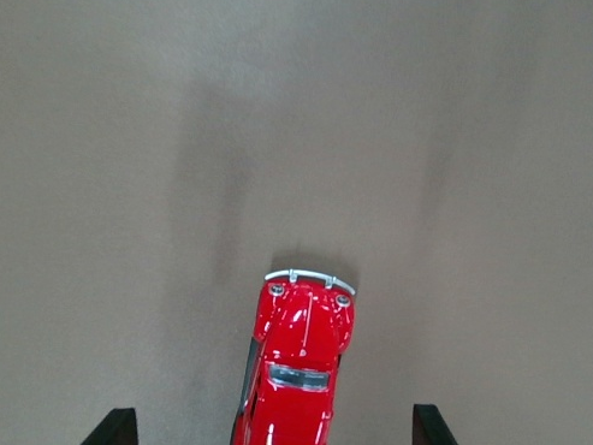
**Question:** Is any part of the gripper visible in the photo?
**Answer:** Yes, its two dark fingertips can be seen at the bottom edge.

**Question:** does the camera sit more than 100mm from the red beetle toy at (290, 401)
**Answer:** Yes.

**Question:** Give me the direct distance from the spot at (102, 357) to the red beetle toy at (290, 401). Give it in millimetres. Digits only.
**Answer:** 96

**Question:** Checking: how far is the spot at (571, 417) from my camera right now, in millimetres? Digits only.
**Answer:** 245

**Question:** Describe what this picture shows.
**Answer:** A shiny red toy car sits on a plain greyish-brown surface, partly cut off by the bottom edge, with a dark gripper fingertip on either side.

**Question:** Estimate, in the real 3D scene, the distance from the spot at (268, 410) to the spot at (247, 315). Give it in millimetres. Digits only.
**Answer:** 49

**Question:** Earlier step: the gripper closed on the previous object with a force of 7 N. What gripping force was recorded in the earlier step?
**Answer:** 7 N

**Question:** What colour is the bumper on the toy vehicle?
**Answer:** The bumper is silver.

